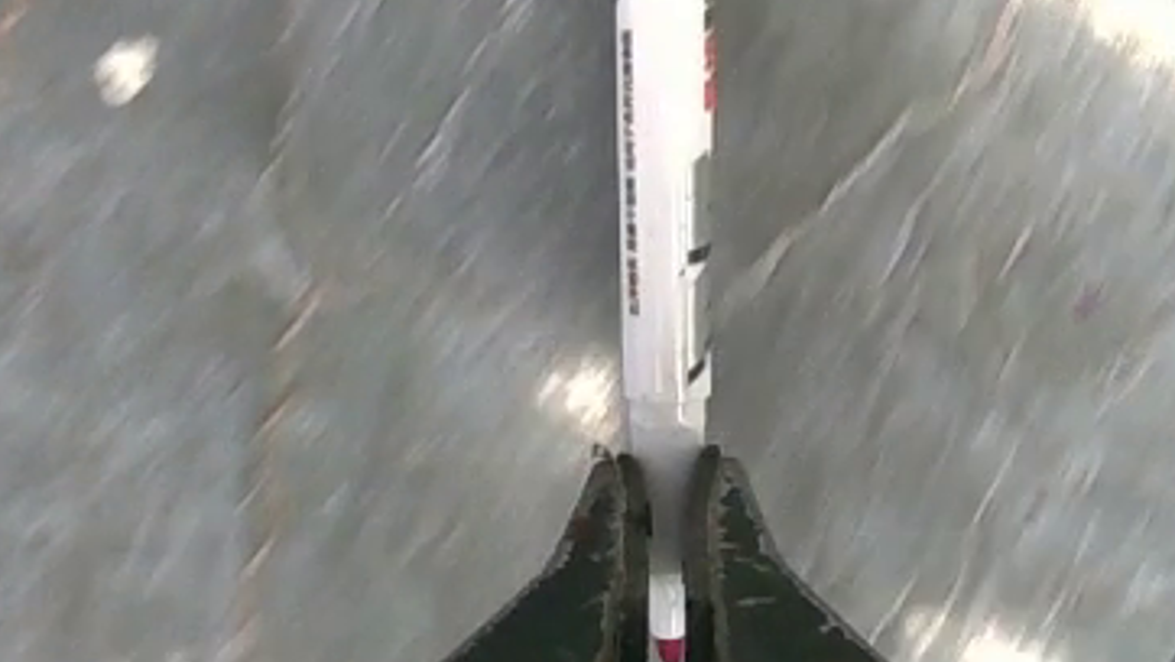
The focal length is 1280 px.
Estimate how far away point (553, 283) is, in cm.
15.7
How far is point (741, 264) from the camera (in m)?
0.15
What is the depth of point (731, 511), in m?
0.13
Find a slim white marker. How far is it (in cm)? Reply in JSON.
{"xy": [667, 261], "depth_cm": 13.9}
